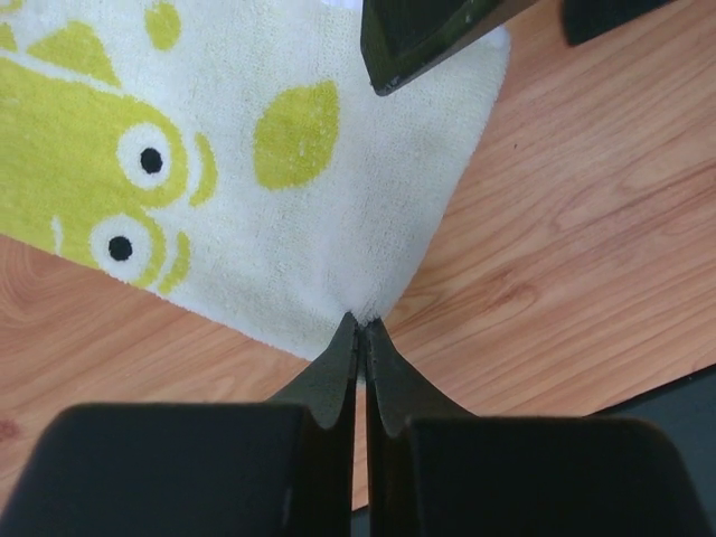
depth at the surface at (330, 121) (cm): 14.7
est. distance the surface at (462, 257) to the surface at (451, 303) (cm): 1.8
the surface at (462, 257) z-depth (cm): 16.1
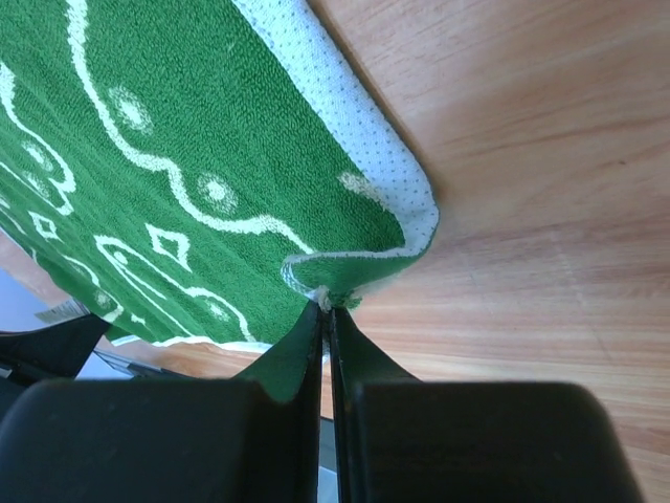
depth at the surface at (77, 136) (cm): 19.4
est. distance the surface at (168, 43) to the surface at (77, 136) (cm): 10.1
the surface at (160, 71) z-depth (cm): 13.4
